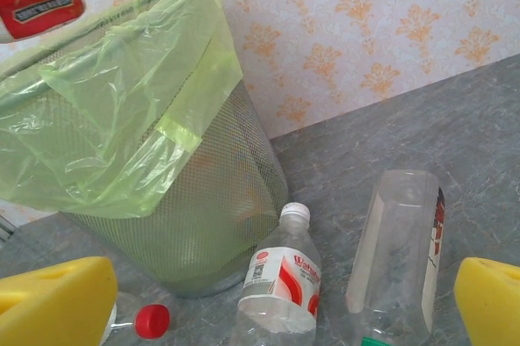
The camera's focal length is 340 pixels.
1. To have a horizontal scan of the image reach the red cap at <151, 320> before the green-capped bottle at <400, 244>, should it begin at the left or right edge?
left
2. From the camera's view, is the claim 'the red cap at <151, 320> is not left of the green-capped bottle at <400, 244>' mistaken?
yes
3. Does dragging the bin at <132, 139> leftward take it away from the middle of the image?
yes
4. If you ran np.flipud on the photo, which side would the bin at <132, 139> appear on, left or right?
left
